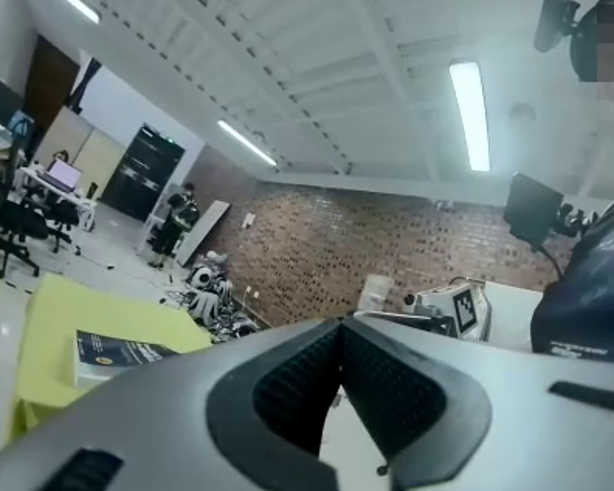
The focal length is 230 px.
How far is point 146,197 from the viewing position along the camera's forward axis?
797.0 centimetres

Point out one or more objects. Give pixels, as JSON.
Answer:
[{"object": "book", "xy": [118, 350]}]

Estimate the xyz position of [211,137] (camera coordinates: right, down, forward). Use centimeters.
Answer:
(-187.1, -199.6, 406.4)

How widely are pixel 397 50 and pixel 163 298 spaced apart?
12.364 feet

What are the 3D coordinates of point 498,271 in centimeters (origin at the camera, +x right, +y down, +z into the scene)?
(189.8, 34.4, 194.2)

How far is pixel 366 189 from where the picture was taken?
10.796ft

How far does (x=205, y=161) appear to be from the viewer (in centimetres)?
814.5

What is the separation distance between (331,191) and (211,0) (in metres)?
3.008

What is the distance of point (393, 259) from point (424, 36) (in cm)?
233.0

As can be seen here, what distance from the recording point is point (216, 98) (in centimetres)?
322.0

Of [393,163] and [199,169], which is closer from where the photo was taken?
[393,163]

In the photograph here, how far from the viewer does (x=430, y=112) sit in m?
1.833

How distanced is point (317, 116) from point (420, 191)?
5.384 ft

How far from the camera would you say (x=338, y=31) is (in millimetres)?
1407

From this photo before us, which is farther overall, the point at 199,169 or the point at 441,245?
the point at 199,169

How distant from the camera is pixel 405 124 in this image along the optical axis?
216.9 cm

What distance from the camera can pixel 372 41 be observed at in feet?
3.971

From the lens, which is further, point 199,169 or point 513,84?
point 199,169
